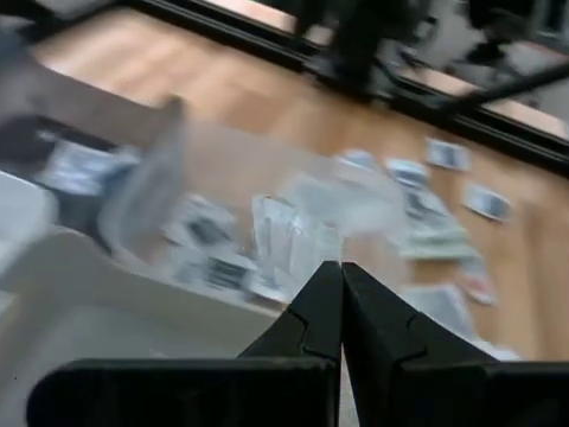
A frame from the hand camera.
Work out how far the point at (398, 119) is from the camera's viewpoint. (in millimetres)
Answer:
I'd estimate 536 mm.
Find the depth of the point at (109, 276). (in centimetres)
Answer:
Close to 25.7 cm.
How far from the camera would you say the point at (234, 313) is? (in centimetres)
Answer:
Approximately 25.3 cm.
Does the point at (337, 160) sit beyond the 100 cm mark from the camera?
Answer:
no
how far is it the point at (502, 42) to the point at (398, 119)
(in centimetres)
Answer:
About 258.4 cm, straight-line.
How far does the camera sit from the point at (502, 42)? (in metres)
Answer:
Close to 2.513 m.
